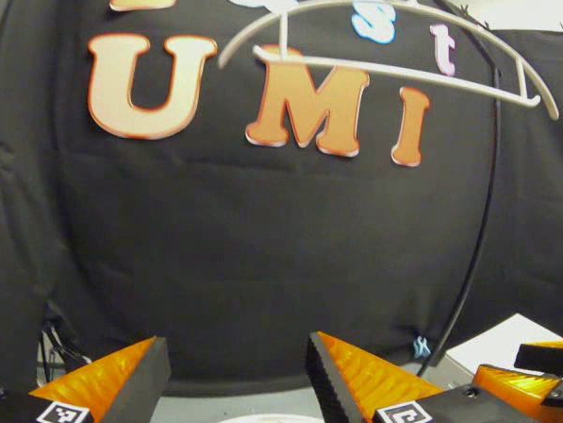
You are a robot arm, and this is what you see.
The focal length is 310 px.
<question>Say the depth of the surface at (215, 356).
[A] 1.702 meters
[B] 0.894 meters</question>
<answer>[B]</answer>
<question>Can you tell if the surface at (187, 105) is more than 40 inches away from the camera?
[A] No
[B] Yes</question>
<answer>[A]</answer>
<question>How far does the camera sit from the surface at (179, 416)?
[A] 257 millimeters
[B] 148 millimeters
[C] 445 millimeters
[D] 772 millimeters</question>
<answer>[D]</answer>
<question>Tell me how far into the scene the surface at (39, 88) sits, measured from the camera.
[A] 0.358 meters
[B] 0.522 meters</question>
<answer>[B]</answer>
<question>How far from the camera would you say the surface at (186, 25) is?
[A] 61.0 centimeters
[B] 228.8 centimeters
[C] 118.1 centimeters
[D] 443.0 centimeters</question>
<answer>[A]</answer>
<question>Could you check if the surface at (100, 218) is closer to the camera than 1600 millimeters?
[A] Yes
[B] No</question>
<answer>[A]</answer>
